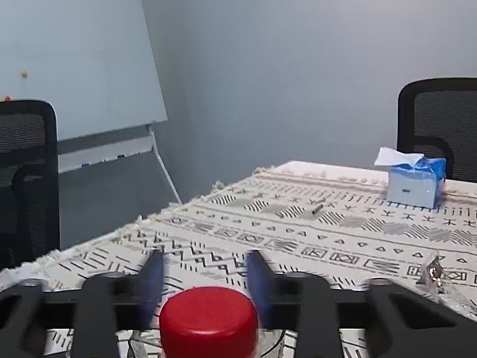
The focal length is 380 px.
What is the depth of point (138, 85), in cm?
240.3
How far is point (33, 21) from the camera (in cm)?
188.6
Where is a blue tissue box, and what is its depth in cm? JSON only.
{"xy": [412, 185], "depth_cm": 70.5}
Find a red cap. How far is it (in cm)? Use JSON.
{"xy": [206, 325], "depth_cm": 9.7}
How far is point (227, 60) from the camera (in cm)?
239.0
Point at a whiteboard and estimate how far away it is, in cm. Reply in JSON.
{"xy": [77, 36], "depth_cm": 209.8}
